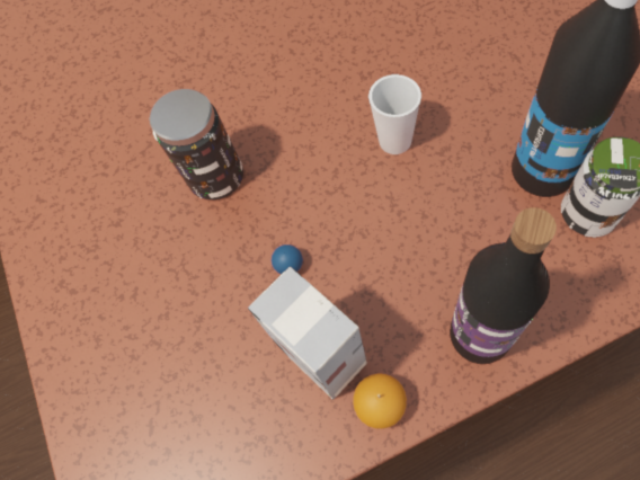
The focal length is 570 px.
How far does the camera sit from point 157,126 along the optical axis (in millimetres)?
682

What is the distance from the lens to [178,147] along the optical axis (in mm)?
687

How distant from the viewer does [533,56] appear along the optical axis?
83.9cm

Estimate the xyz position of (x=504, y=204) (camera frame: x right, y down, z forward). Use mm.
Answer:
(246, -48, 745)

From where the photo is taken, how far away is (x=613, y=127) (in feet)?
2.535

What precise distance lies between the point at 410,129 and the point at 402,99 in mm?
45

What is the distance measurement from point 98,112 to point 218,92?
0.589 ft

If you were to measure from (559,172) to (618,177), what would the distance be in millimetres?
89

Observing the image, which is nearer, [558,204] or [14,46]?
[558,204]

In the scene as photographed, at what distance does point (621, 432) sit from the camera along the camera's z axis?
1367 mm

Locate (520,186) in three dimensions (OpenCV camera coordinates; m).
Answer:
(0.271, -0.073, 0.753)

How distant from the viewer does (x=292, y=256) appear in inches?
28.03

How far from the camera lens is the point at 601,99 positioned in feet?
1.827

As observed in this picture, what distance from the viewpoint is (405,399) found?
62.2 cm

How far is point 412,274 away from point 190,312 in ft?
0.935
